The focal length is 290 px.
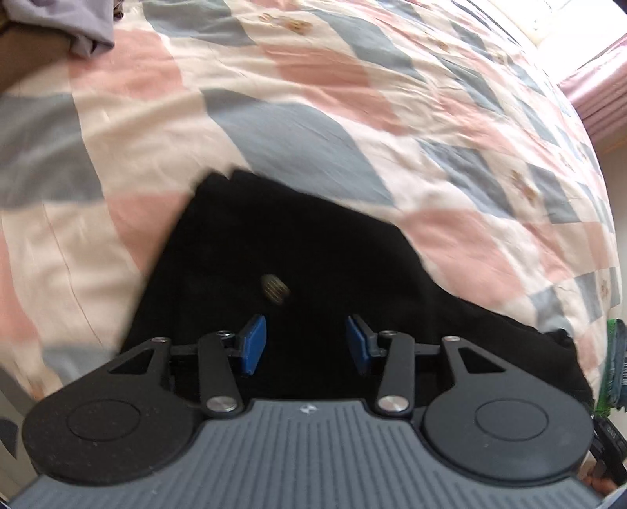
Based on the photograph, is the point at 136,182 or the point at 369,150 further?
the point at 369,150

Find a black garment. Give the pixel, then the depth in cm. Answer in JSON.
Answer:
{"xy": [282, 243], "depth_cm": 20.4}

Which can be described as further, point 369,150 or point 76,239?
point 369,150

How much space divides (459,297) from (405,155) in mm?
160

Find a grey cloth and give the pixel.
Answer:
(74, 23)

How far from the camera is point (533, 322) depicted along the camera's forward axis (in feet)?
0.99

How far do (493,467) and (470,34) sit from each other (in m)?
0.86

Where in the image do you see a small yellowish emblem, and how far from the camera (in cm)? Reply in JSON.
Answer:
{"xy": [275, 289], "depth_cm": 19.8}

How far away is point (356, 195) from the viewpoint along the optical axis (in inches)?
10.02

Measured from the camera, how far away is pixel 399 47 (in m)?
0.36

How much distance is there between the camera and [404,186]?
28.1cm

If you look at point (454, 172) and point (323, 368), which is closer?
point (323, 368)

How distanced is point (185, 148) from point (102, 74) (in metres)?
0.13

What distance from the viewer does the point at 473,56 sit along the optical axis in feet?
1.53

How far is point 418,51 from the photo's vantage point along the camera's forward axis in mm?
383

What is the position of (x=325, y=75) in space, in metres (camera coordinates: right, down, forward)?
(0.018, -0.205, 0.296)

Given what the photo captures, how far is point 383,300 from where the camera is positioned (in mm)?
202

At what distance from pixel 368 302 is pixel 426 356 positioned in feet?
0.37

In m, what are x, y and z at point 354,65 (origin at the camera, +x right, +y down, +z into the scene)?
(0.056, -0.236, 0.316)

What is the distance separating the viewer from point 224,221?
0.663 feet

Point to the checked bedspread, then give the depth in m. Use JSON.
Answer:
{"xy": [352, 78], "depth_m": 0.309}
